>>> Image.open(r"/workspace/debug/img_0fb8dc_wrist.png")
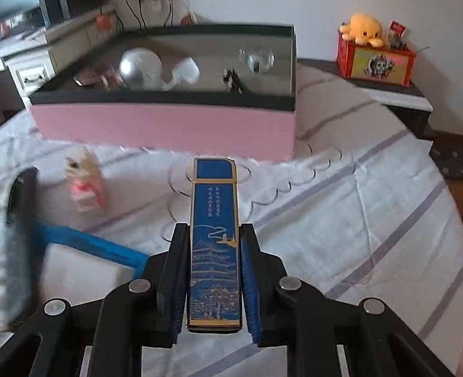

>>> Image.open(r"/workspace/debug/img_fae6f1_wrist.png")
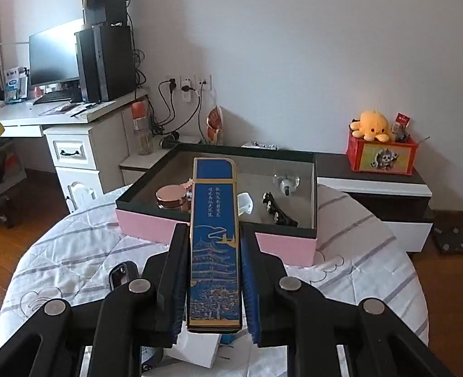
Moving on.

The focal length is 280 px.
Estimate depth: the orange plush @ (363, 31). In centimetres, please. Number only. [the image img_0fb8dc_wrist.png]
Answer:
88.6
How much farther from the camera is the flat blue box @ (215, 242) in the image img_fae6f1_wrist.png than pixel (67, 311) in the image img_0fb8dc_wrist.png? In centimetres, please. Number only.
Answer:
4.3
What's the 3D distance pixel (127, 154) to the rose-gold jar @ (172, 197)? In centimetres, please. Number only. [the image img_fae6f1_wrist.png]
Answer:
104.3
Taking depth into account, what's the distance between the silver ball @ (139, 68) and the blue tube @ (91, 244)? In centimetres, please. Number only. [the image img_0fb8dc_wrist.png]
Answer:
17.3
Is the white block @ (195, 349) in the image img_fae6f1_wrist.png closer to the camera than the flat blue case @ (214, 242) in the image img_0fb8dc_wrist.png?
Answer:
nope
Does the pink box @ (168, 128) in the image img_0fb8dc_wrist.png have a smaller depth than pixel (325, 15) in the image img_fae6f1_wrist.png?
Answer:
yep
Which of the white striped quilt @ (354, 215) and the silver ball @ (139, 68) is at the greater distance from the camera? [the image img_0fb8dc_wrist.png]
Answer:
silver ball
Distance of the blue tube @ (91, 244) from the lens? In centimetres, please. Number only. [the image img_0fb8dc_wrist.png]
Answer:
16.2
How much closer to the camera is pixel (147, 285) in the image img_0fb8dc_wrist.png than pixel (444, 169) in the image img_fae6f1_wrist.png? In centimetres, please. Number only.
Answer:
121.8
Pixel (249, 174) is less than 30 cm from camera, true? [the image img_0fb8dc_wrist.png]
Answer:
yep
